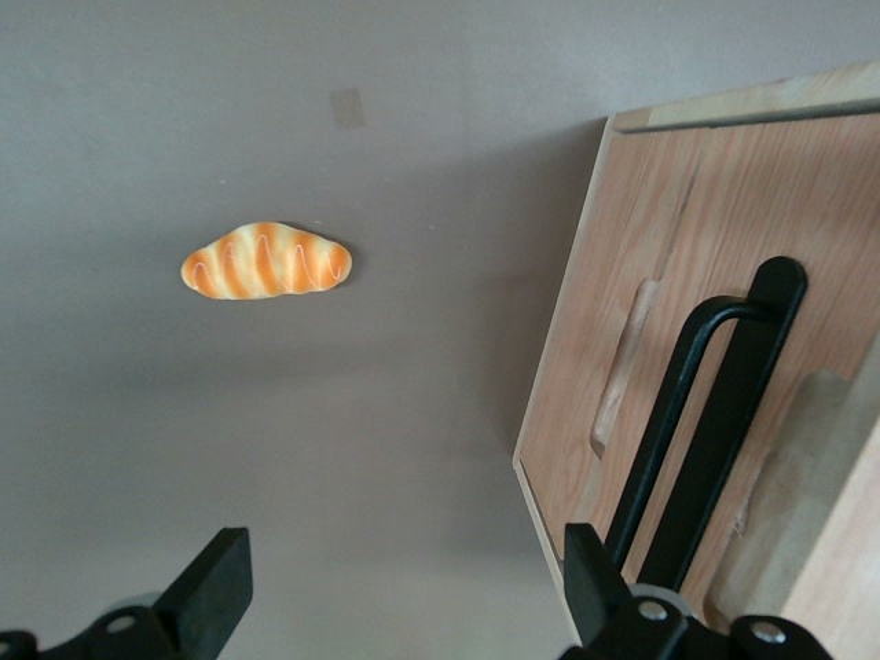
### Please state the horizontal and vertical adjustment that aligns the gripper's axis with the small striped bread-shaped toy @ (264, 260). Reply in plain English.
It's 13.0 cm left and 6.9 cm up in the gripper's frame.

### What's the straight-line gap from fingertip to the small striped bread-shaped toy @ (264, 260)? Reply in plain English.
It measures 31.5 cm.

